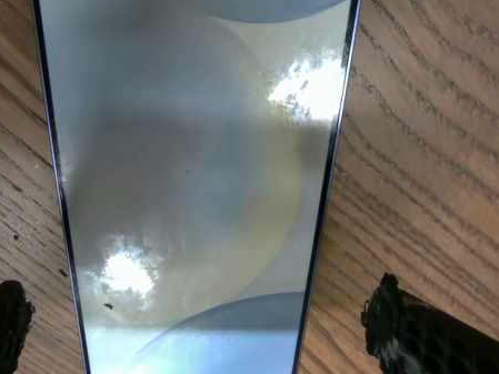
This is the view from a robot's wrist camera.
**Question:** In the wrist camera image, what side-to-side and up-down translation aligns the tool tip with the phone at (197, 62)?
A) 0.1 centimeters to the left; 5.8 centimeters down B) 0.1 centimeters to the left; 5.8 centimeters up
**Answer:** B

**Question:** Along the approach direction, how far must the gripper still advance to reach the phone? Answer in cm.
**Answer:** 1.9 centimeters.

